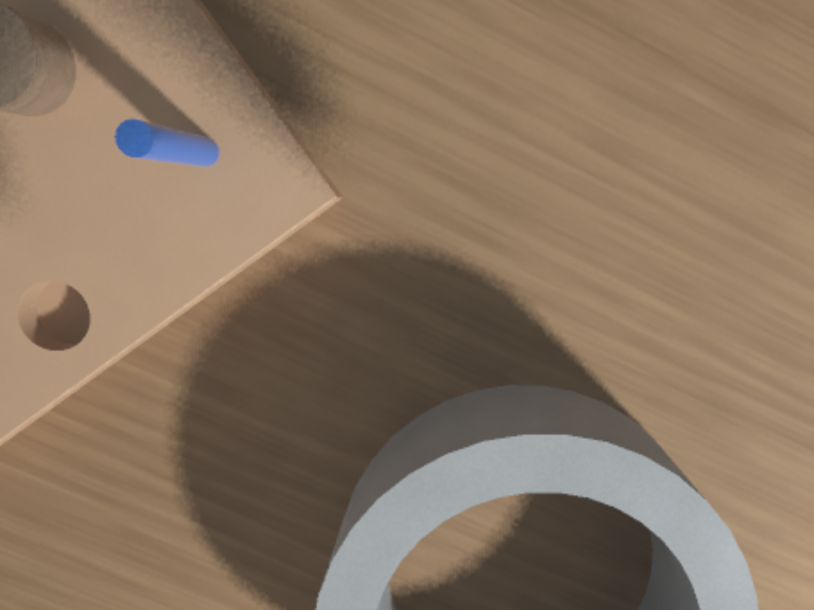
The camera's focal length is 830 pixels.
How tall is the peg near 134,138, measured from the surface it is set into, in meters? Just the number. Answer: 0.045
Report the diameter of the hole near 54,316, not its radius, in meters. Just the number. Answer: 0.018
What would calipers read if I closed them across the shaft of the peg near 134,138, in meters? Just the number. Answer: 0.007
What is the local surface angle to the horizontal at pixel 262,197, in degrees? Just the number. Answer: 0
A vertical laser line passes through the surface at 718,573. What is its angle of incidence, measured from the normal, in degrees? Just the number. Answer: 0
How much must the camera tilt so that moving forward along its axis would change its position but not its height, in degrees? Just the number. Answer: 82
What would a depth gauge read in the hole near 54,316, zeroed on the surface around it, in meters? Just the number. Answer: 0.010
